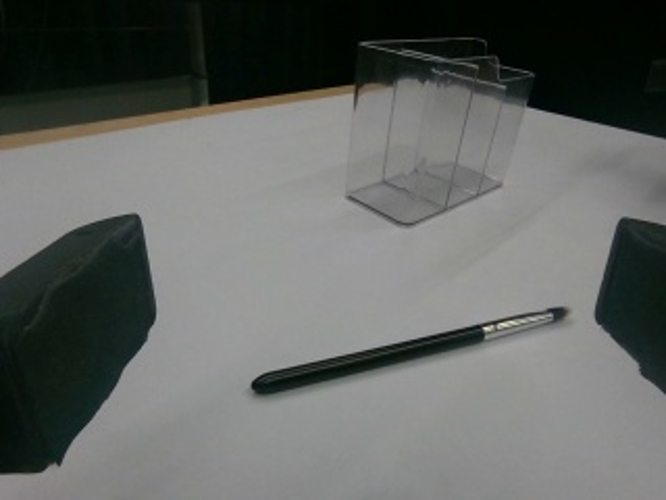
Question: What depth does the camera see point column 163, row 144 at?
Answer: 38.3 cm

Question: Any idea how far point column 163, row 144 is from point column 111, row 203?
Answer: 11.2 cm

Question: Of point column 510, row 478 and point column 111, row 203, which sits deeper in the scene?
Answer: Point column 111, row 203

Question: Point column 515, row 38 — depth?
Answer: 90.8 cm

Question: Along the viewing direction, how far away is point column 161, row 298?
Answer: 21.0 cm

Question: what is distance between point column 515, row 38 and point column 510, row 478
Answer: 96.9 cm

Question: If I drew a straight line from point column 161, row 298 to point column 313, row 219, how long would it be?
Answer: 11.1 cm

Question: Give the depth of point column 502, row 246 relative to the camera.
Answer: 27.5 cm

